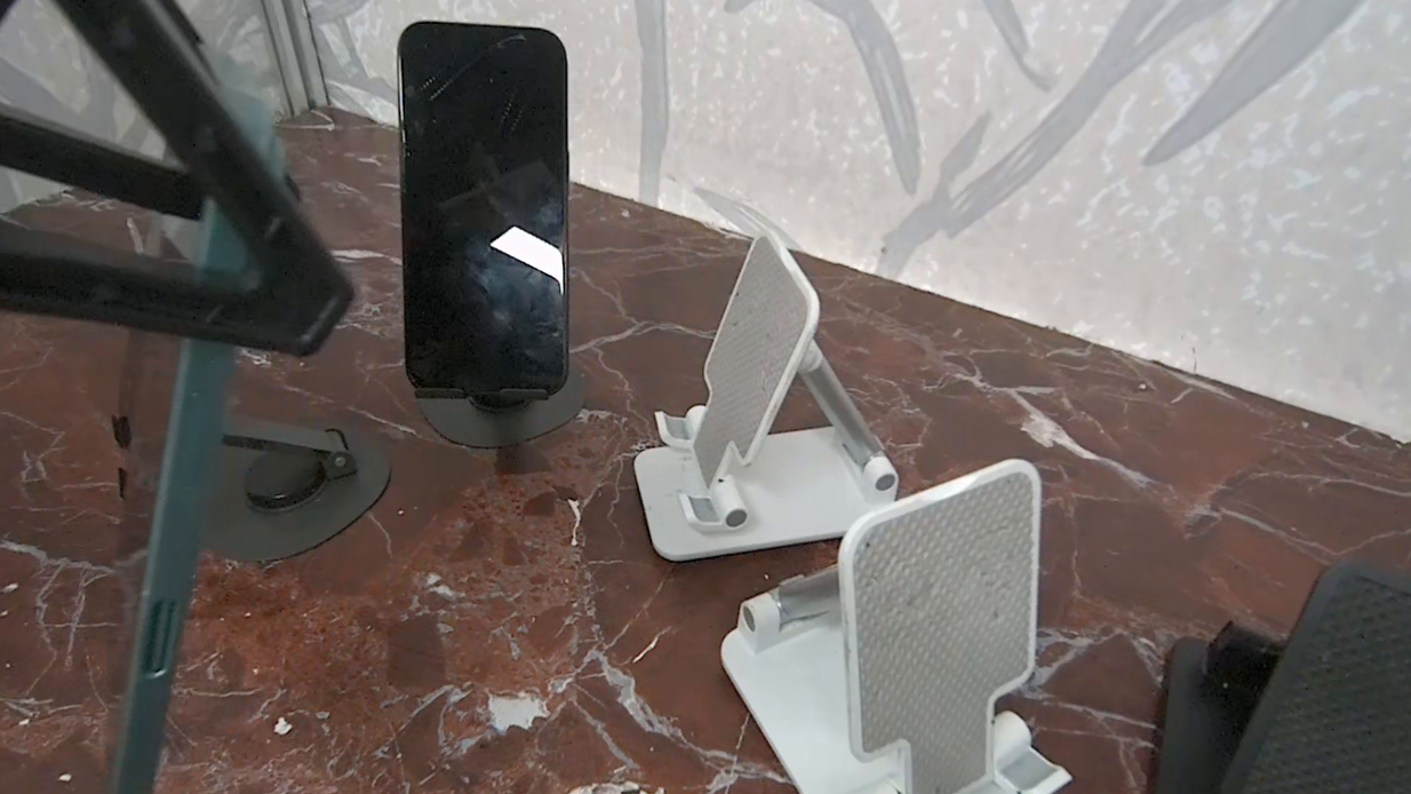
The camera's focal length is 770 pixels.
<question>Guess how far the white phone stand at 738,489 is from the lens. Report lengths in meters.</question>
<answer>Depth: 0.316 meters.</answer>
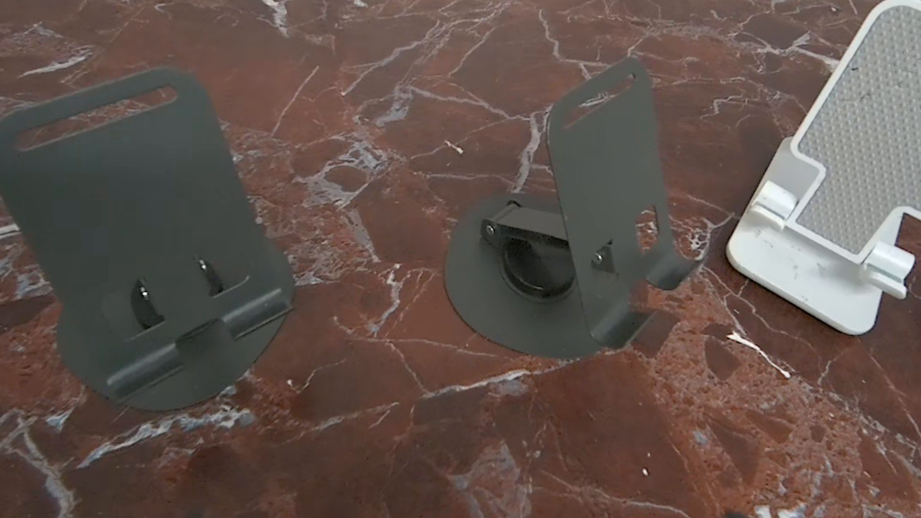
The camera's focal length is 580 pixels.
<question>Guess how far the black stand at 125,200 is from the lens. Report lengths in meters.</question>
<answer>Depth: 0.172 meters.</answer>
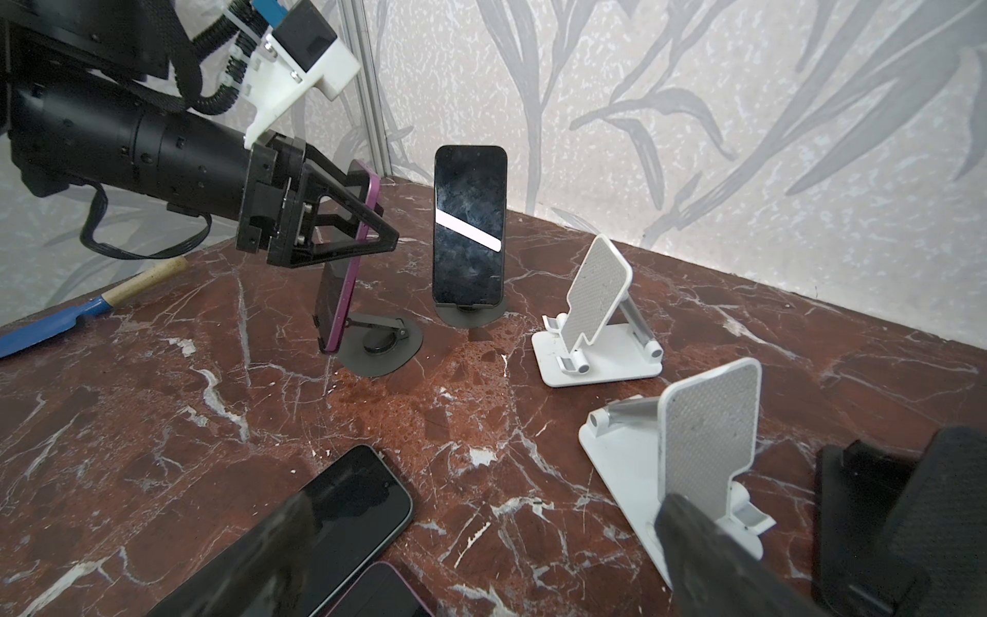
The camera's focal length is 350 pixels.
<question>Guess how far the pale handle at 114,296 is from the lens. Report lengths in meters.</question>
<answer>Depth: 0.417 meters.</answer>
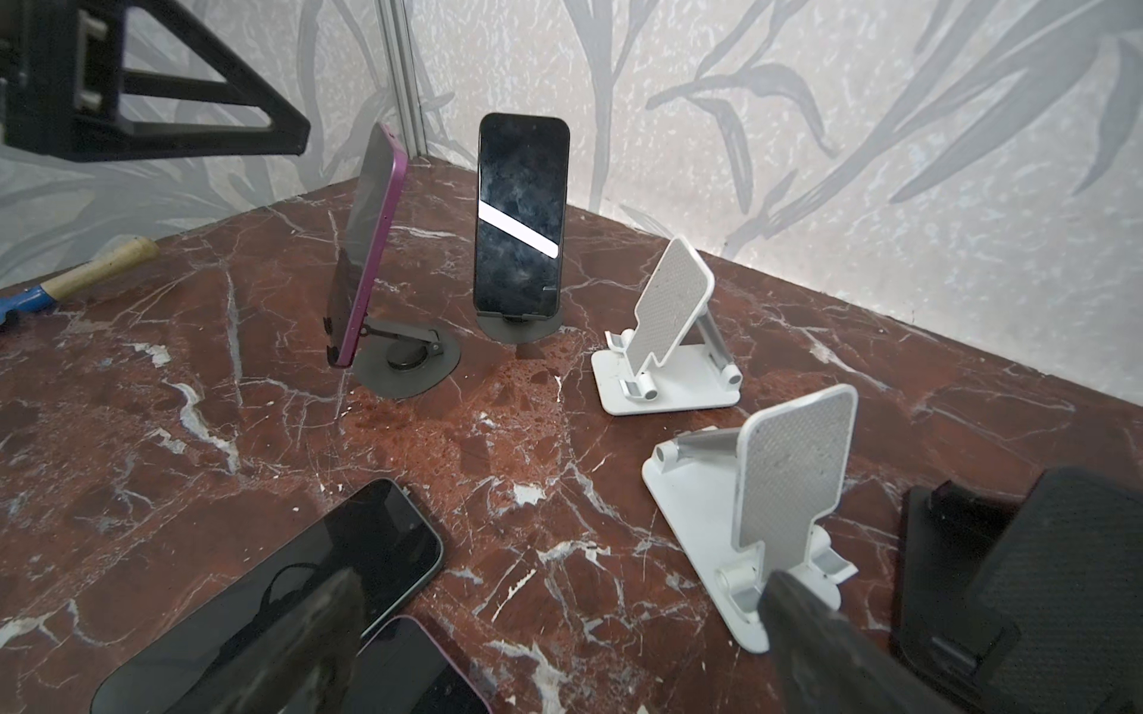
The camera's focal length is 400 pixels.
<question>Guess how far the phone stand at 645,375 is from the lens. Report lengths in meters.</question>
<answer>Depth: 0.295 meters.</answer>
